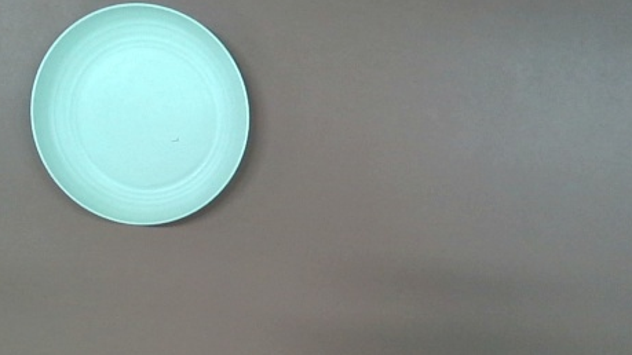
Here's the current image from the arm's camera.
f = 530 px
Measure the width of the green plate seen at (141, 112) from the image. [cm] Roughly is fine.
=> 23 cm
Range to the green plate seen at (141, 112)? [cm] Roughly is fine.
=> 56 cm
